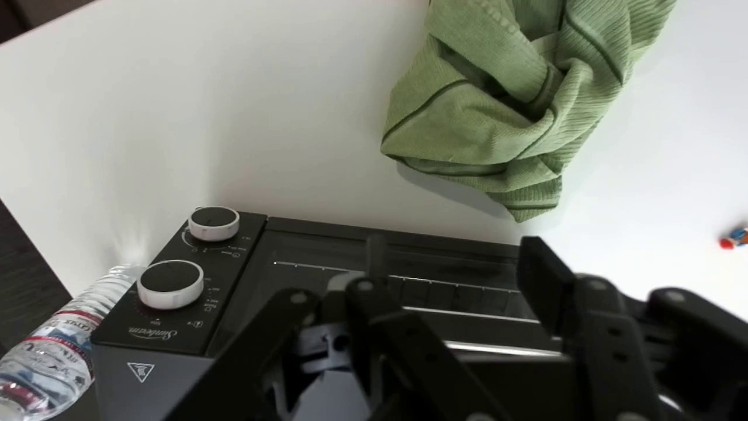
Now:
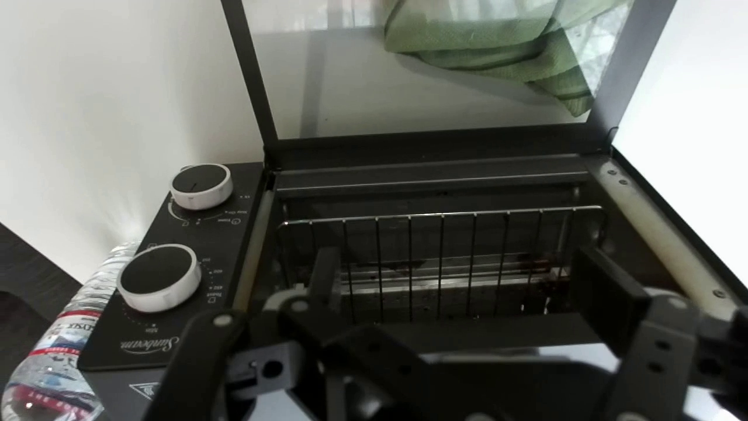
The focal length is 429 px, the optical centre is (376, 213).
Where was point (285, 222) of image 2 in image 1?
[275, 262]
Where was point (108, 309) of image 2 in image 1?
[121, 302]
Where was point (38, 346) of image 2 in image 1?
[35, 334]
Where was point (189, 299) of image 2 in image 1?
[190, 304]
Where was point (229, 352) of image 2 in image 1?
on the gripper
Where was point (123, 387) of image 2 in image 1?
[122, 364]
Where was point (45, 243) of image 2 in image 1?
[53, 253]
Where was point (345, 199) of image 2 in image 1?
[328, 254]
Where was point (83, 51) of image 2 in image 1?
[146, 105]
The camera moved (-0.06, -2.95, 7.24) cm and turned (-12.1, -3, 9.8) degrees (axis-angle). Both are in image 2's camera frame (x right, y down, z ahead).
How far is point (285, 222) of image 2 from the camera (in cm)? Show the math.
In image 1: (275, 262)
Lens distortion: small
Corrected for the turn = (275, 262) rotated by (12.1, 3, -9.8) degrees = (301, 186)
Disparity in y = 186 - 222 = -36 px
Pixels from centre = 186 - 213 = -27 px
Depth = (focal length * move down - pixels from centre * move ahead) / disparity = (429 * (-2.95) - (-27) * 7.24) / (-36) = (-1265.55 - (-195.48)) / (-36) = -1070.07 / (-36) = 29.7 cm
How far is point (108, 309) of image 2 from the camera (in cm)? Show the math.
In image 1: (121, 302)
Lens distortion: small
Corrected for the turn = (121, 302) rotated by (12.1, 3, -9.8) degrees = (168, 247)
Disparity in y = 247 - 309 = -62 px
Pixels from centre = 247 - 213 = 34 px
Depth = (focal length * move down - pixels from centre * move ahead) / disparity = (429 * (-2.95) - 34 * 7.24) / (-62) = (-1265.55 - 246.16) / (-62) = -1511.71 / (-62) = 24.4 cm
